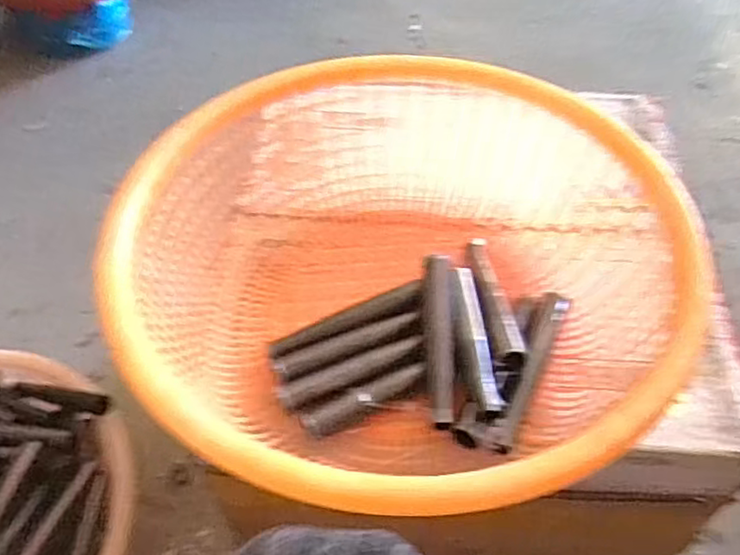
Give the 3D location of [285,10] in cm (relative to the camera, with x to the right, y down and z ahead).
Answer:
(-19.0, -60.3, 147.5)

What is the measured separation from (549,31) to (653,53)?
21.4cm

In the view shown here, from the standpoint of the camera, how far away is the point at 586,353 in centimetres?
51.4

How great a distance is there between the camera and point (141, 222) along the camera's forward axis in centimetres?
47.9

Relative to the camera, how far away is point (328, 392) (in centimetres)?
48.5

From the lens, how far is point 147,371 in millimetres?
381

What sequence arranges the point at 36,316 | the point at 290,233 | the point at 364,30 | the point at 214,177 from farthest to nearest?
the point at 364,30 → the point at 36,316 → the point at 290,233 → the point at 214,177

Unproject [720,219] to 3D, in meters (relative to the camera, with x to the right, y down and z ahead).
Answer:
(0.560, -0.093, 1.043)

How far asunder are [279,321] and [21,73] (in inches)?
42.34

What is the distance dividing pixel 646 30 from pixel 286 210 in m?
1.059

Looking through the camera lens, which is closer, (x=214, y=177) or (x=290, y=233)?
(x=214, y=177)

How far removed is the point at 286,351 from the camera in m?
0.512

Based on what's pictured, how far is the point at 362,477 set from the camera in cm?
34.3

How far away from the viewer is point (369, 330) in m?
0.525

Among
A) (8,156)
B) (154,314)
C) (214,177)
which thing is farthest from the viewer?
(8,156)

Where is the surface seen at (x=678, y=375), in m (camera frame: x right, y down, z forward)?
(0.175, 0.055, 0.370)

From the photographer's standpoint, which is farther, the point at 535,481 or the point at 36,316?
the point at 36,316

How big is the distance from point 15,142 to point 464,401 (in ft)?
3.290

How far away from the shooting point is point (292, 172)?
23.80 inches

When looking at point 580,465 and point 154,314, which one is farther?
point 154,314

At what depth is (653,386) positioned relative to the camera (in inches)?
14.49

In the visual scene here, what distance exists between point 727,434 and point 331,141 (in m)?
0.406

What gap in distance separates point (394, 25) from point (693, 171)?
0.689 m
